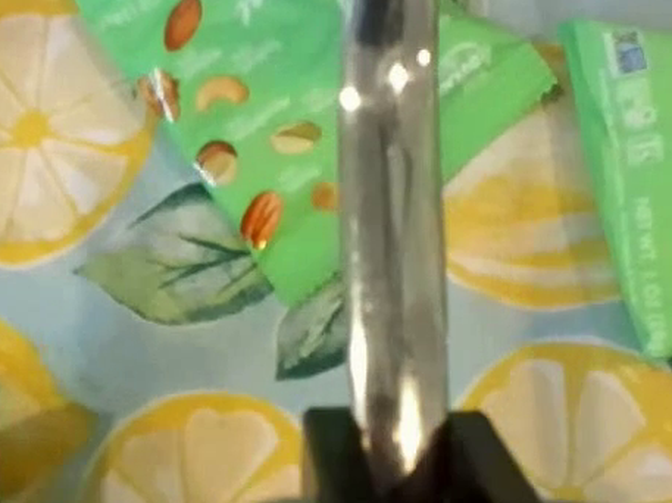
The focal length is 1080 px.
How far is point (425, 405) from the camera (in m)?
0.160
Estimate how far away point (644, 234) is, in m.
0.257
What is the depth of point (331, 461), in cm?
15.1
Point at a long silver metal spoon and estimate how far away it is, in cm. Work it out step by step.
Location: (394, 197)
Edge pixels: (346, 279), (445, 276)
Size in pixels = √((445 - 346)² + (279 - 276)²) = 99 px
Actual size ≈ 1.5 cm
Distance = focal length · actual size / size in pixels = 1080 · 1.5 / 99 = 16.4 cm
